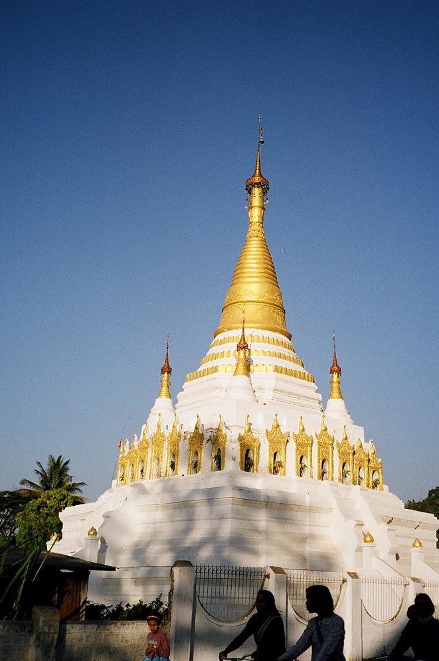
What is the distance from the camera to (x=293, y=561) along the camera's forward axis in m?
25.6

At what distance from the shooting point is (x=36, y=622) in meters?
11.5

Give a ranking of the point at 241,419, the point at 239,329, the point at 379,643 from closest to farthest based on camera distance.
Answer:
the point at 379,643 < the point at 241,419 < the point at 239,329

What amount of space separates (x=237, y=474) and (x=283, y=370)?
8545mm

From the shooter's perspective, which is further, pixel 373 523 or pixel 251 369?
pixel 251 369

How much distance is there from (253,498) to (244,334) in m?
9.92

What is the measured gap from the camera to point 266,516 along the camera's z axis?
85.8 feet

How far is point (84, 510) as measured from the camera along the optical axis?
3277 cm

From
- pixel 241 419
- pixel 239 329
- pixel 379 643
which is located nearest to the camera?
pixel 379 643

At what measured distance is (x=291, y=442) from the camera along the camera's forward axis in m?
30.5

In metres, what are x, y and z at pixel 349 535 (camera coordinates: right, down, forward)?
(4.75, 7.50, 26.68)

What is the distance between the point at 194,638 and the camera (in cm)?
1353

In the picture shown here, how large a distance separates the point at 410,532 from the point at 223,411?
9411mm

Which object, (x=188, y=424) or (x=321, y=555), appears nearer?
(x=321, y=555)

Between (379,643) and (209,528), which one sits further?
(209,528)

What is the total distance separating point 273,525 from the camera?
2610 centimetres

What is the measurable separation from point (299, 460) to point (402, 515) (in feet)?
16.6

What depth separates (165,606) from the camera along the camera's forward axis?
60.6ft

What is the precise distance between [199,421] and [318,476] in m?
5.44

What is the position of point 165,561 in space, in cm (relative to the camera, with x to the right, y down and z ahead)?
(-189, 801, 2553)

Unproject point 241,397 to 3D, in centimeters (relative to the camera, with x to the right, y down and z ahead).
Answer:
(92, 281, 3086)

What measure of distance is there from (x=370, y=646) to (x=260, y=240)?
2679 centimetres

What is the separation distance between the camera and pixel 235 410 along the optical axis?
1189 inches
